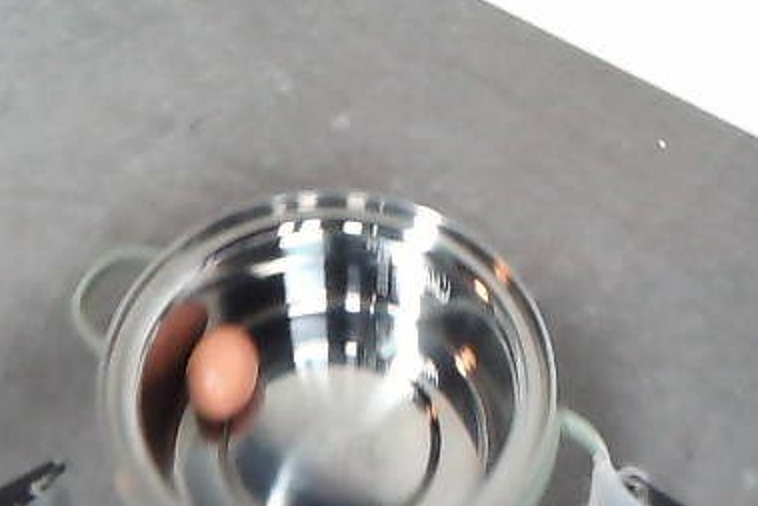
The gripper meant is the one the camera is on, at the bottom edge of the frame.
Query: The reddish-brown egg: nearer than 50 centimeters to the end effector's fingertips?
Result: Yes.
